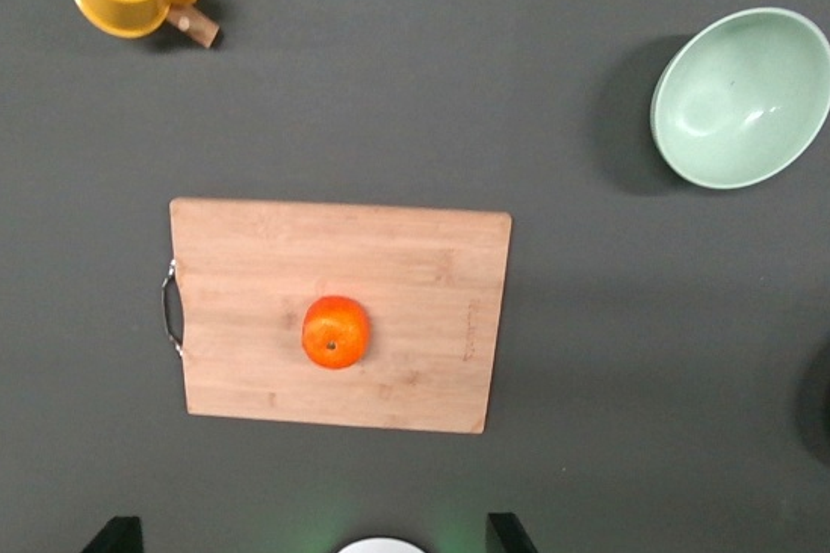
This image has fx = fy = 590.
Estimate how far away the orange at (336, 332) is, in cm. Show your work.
Actual size ≈ 6.9 cm
Opposite edges: (336, 296), (336, 367)
Apparent size = 367 - 296 = 71 px
Depth = focal length * actual size / apparent size = 590 * 6.9 / 71 = 57.3 cm
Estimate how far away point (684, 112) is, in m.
0.51
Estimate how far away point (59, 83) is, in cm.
54.9
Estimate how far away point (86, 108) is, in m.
0.56
